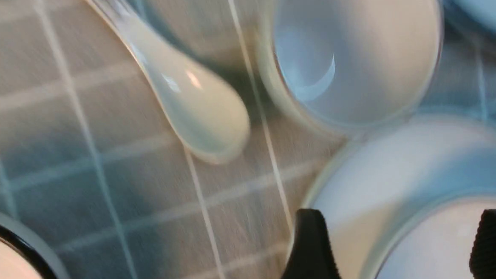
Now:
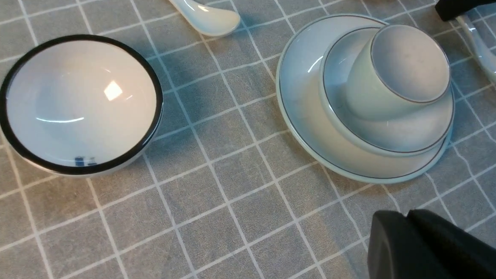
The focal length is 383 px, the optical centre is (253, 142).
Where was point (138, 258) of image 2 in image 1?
out of view
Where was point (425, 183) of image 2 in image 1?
out of view
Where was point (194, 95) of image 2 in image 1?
[149, 236]
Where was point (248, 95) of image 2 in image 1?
[239, 240]
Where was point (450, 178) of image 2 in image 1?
out of view
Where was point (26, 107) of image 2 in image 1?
out of view
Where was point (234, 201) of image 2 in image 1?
out of view
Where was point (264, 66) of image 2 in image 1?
[276, 186]
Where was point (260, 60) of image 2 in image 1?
[272, 173]
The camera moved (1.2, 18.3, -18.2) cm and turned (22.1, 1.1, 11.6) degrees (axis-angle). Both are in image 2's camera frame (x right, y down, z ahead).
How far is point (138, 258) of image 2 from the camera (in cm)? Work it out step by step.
Same point in image 1: out of view, so can't triangulate
Estimated depth ~ 30.1 cm
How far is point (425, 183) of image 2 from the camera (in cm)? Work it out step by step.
Same point in image 1: out of view, so can't triangulate
Estimated depth ~ 37.6 cm
